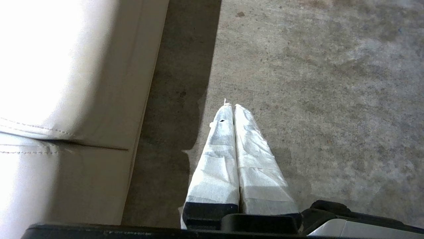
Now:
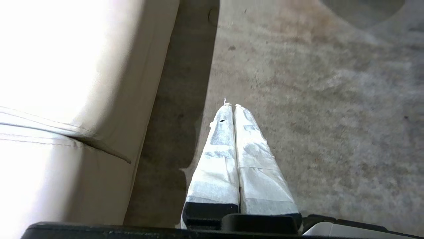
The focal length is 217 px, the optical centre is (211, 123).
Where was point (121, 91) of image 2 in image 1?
[103, 79]
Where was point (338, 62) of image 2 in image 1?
[362, 30]
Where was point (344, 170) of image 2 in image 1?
[358, 152]
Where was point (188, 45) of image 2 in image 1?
[190, 11]
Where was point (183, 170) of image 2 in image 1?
[186, 151]
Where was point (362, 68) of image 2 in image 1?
[390, 37]
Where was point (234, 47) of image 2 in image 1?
[242, 14]
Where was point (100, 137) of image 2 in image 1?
[81, 136]
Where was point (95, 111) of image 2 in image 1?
[70, 107]
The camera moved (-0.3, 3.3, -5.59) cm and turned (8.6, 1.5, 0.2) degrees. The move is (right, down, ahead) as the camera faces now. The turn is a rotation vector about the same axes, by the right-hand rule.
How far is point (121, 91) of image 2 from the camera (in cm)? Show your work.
Same point in image 1: (103, 79)
Lens distortion: small
Corrected for the turn = (103, 79) rotated by (-8.6, -1.5, -0.2) degrees = (98, 112)
Shift in x = 98 - 121 = -23 px
Pixels from centre = 98 - 211 = -113 px
Depth = (focal length × move right - pixels from centre × move ahead) / shift = (217 × (-0.3) - (-113) × (-5.59)) / (-23) = (-65.1 - 631.67) / (-23) = -696.77 / (-23) = 30.3 cm
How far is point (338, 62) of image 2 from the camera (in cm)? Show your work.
Same point in image 1: (362, 30)
Lens distortion: small
Corrected for the turn = (362, 30) rotated by (-8.6, -1.5, -0.2) degrees = (346, 67)
Shift in x = 346 - 338 = 8 px, too small to triangulate
Depth by eye ≈ 82.9 cm
